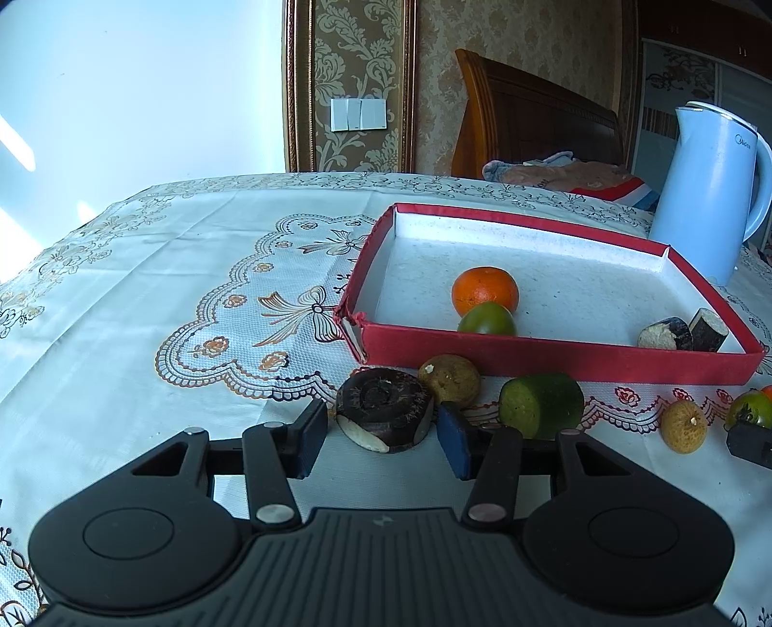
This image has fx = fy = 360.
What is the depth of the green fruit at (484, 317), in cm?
20.2
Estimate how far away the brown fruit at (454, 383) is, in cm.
18.0
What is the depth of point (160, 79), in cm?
56.3
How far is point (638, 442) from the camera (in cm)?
15.3
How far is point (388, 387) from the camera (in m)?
0.161
